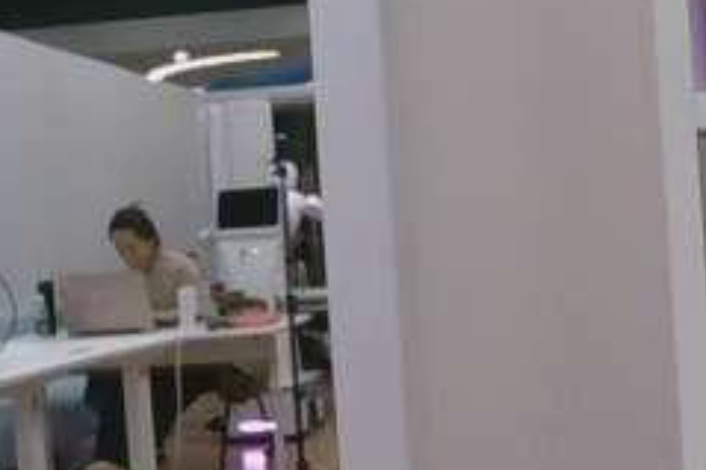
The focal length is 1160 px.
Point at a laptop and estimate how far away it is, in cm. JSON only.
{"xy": [101, 302], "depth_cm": 416.8}
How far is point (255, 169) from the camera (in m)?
6.025
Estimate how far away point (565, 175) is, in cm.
85.3
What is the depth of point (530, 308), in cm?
85.8
